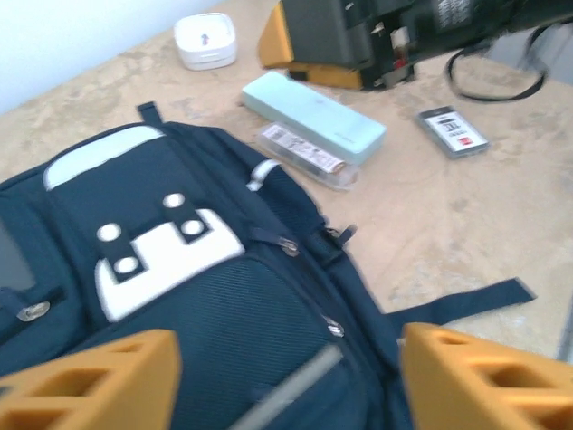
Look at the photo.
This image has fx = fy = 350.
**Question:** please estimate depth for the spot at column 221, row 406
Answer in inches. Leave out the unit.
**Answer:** 8.5

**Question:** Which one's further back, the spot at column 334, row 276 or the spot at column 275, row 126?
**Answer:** spot at column 275, row 126

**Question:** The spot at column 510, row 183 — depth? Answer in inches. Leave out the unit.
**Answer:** 15.9

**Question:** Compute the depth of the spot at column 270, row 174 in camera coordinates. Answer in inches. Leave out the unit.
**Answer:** 13.6

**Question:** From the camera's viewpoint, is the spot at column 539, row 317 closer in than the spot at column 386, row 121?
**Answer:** Yep

